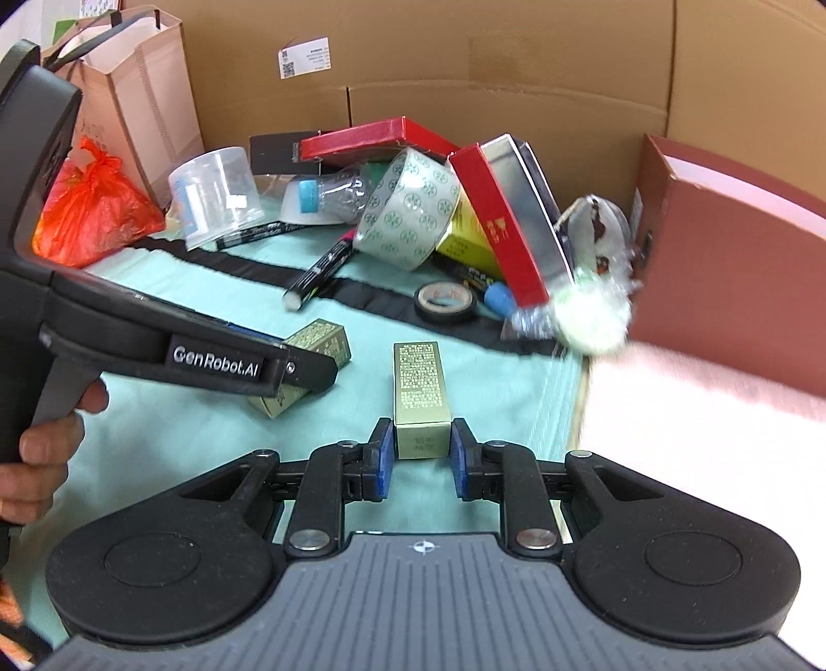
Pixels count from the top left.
Seen from the wrist camera, is moving the teal cloth seen at <156, 436> toward the green box seen at <419, 397> a move to the right or to the left? -> right
Is the green box seen at <419, 397> wider than a width of 0.9 cm? -> Yep
